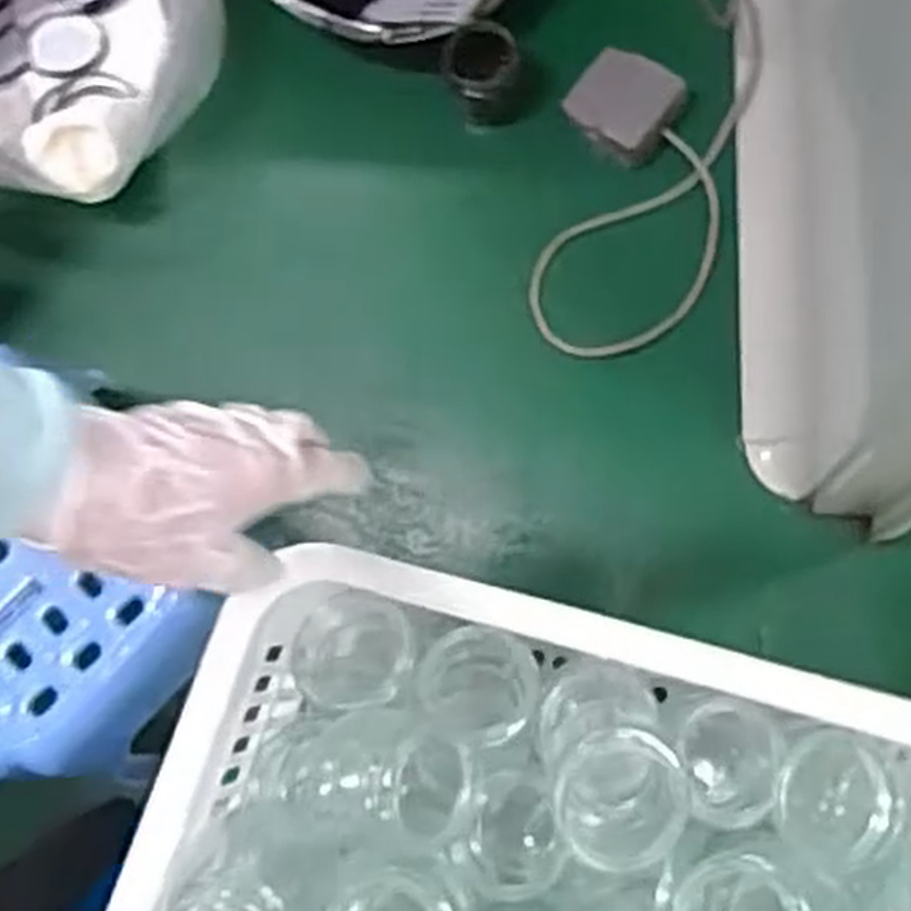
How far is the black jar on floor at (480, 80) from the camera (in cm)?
95.6
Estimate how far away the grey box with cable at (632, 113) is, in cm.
95.8
